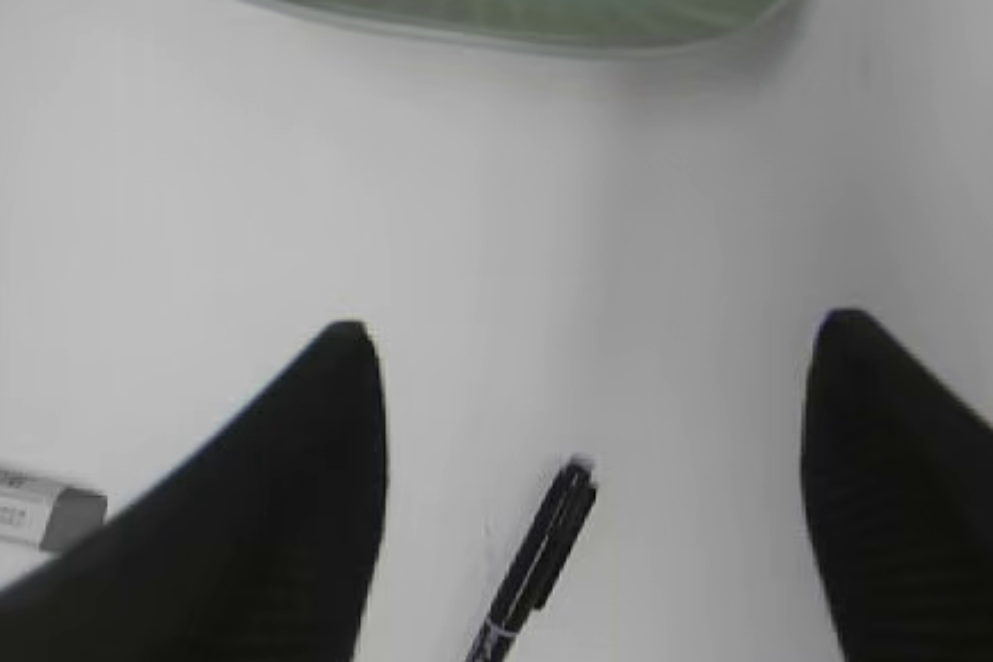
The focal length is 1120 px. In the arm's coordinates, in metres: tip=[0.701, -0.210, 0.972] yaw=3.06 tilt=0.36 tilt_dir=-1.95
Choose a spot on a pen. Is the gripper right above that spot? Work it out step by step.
Pen: pixel (560, 517)
Spot straight below the gripper: (515, 203)
Error right in the picture ≈ 0.011 m
Error up in the picture ≈ -0.089 m
Picture right, in the arm's axes = (cos(yaw), sin(yaw)) = (cos(3.06), sin(3.06)) = (-0.997, 0.082)
Picture up, in the arm's axes = (-sin(yaw), cos(yaw)) = (-0.082, -0.997)
Move = error right × picture right + error up × picture up = 0.011 × (-0.997, 0.082) + (-0.089) × (-0.082, -0.997) = (-0.004, 0.090) m
Goal = tip + move = (0.701, -0.210) + (-0.004, 0.090) = (0.697, -0.120) m
Distance to move = √((-0.004)² + 0.090²) = 0.090 m
Lined up (within 0.02 m)? 0.090 ≥ 0.02, so no
